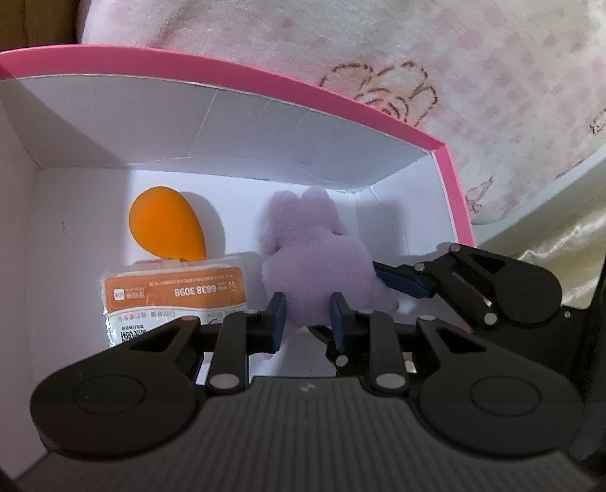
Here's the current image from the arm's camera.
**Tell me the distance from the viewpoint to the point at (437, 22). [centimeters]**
It's 11.0 cm away.

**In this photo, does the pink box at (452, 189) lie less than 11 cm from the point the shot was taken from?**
no

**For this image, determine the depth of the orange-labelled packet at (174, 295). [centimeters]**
Roughly 13.0 cm.

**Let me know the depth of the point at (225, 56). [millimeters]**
112 mm.

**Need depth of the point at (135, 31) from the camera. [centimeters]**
8.3 cm, roughly.

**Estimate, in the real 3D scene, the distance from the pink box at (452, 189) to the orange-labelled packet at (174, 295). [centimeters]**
roughly 18.7 cm

